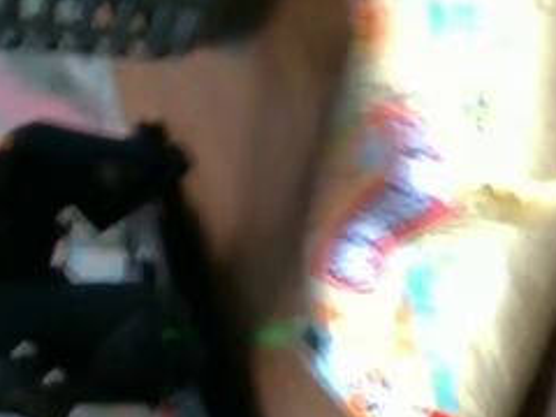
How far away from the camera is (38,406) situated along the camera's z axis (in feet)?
1.004

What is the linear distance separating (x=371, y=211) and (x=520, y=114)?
0.237 feet

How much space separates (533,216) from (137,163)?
0.177 m

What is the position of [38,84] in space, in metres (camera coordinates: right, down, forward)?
(-0.315, -0.163, 0.966)

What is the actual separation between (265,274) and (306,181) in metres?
0.061

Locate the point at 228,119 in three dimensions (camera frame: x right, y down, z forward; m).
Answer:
(-0.033, -0.057, 0.483)

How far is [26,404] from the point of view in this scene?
304mm

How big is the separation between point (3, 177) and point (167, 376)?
7.00 inches

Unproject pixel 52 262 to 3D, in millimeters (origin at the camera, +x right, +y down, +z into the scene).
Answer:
(-102, 24, 329)

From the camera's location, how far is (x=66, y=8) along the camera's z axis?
41.3 centimetres

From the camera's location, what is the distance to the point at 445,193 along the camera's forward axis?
0.861 feet

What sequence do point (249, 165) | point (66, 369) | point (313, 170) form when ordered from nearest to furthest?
point (66, 369) → point (313, 170) → point (249, 165)

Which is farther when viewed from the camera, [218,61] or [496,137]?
[218,61]

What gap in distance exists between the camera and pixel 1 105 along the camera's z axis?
953 mm

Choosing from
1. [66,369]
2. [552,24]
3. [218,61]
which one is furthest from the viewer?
[218,61]

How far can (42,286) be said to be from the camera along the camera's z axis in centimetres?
29.5

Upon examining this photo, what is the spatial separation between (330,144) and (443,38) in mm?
127

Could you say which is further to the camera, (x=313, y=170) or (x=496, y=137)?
(x=313, y=170)

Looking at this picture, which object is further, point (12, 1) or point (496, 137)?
point (12, 1)

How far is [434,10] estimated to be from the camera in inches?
10.39

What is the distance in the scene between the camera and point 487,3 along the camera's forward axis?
0.806 feet

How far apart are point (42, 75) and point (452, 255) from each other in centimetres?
82.1

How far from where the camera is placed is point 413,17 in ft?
0.895
